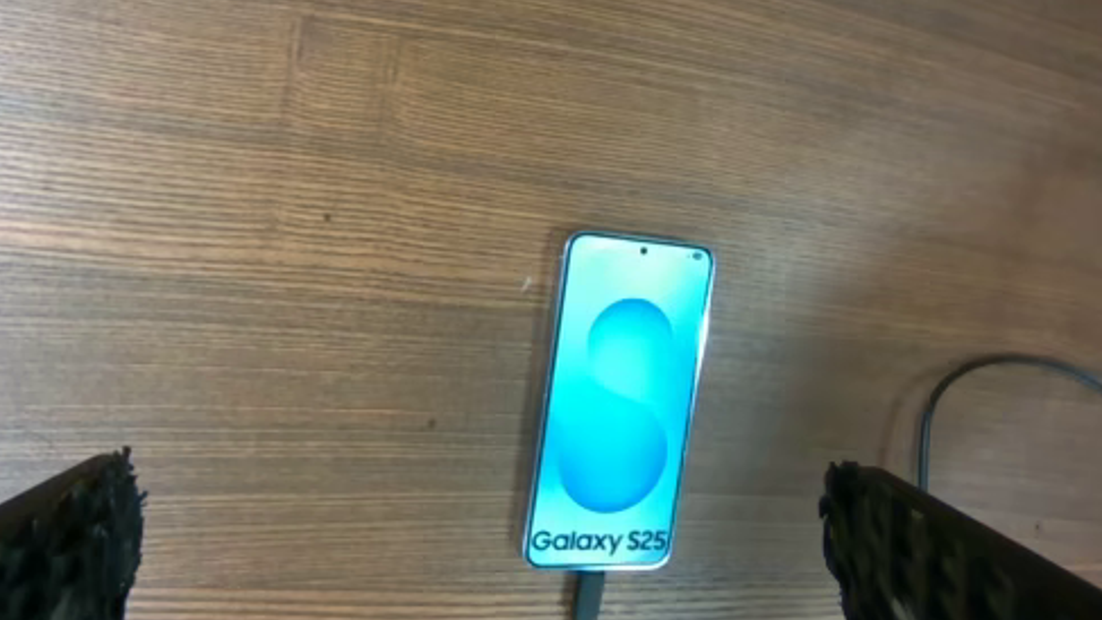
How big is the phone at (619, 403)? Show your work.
Actual size ≈ 14.5 cm
Edge pixels: (597, 568), (642, 238)
Size in pixels = sqrt((642 - 597)^2 + (568 - 238)^2) = 333 px
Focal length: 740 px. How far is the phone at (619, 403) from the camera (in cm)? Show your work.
Depth = focal length * actual size / size in pixels = 740 * 14.5 / 333 = 32.2 cm
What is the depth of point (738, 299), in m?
0.338
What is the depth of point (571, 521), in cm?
31.5
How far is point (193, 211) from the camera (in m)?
0.268
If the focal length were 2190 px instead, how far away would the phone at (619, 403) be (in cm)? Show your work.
Depth = focal length * actual size / size in pixels = 2190 * 14.5 / 333 = 95.4 cm
